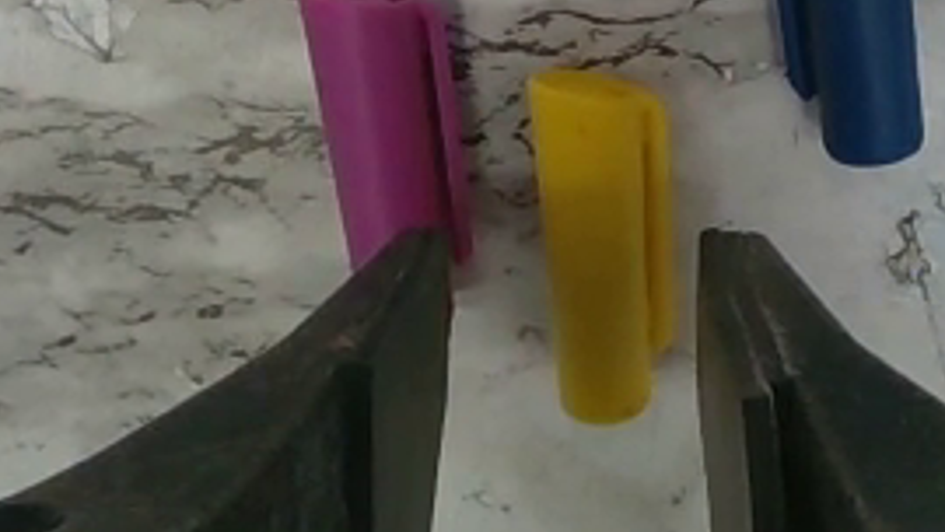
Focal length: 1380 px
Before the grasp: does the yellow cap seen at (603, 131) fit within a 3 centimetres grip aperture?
Yes
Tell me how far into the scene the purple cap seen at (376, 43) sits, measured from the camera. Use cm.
Roughly 14.6 centimetres
